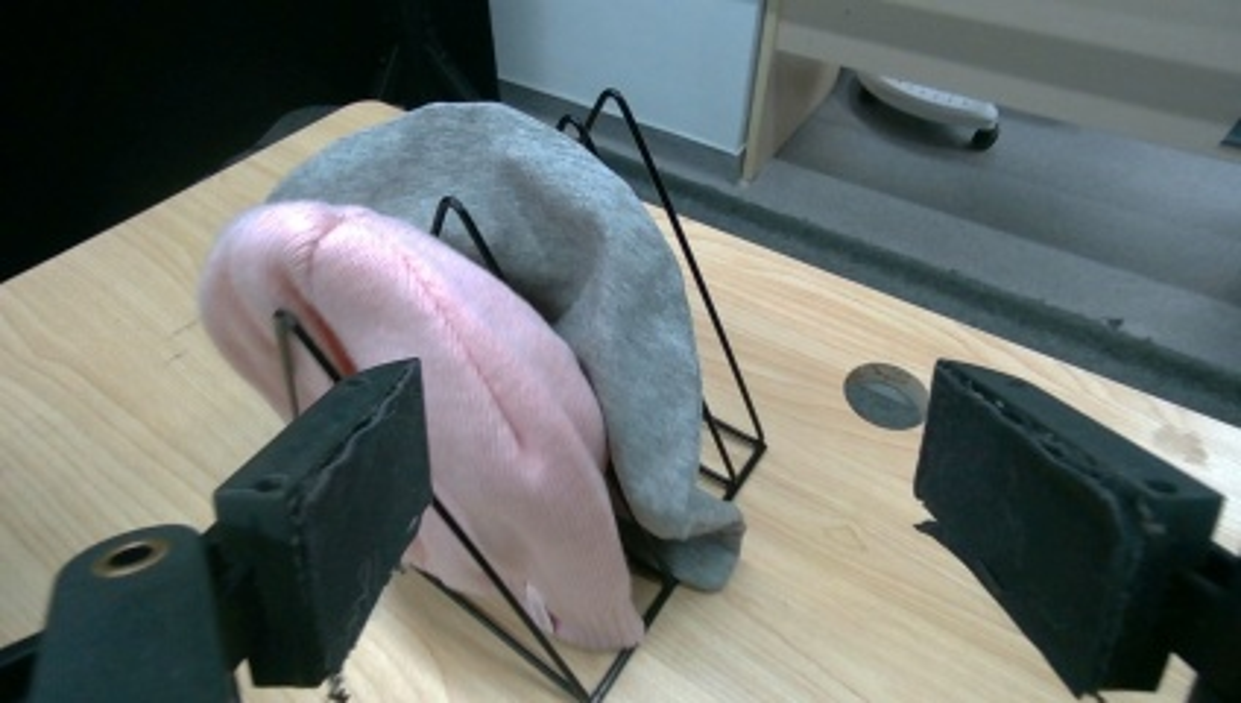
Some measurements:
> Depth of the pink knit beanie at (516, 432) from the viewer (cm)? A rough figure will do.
The pink knit beanie at (516, 432) sits about 19 centimeters away.
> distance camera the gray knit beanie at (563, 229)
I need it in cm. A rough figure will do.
Looks like 21 centimeters.
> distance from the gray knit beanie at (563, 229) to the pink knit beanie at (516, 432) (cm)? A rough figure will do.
~7 centimeters
